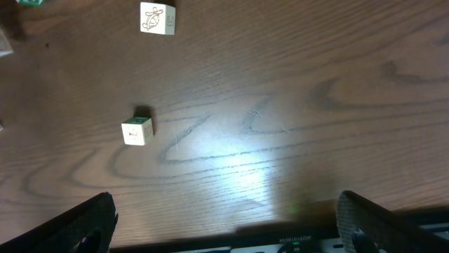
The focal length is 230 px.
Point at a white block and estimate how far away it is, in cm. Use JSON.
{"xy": [158, 14], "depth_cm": 24.4}
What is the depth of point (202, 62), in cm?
28.2
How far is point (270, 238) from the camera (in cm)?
34.1
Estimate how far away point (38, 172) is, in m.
0.409
